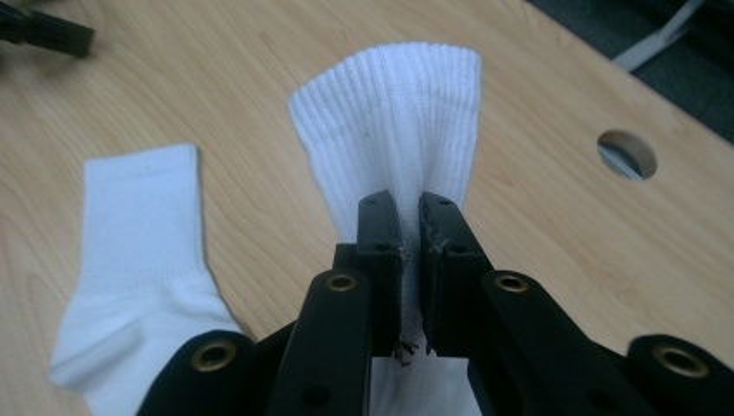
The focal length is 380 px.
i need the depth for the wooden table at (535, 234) 0.26 m
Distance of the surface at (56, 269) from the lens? 0.22 m
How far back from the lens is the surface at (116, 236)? 0.23 m
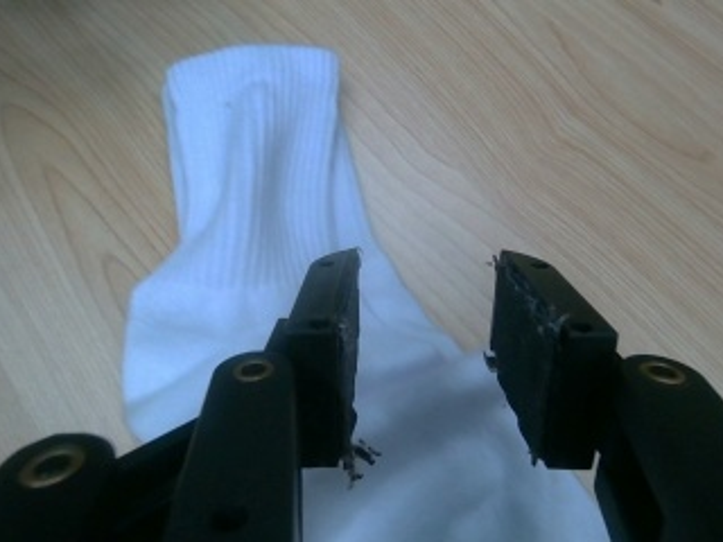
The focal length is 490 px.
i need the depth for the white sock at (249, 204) 0.18 m
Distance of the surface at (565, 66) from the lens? 0.23 m
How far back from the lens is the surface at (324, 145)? 0.20 m
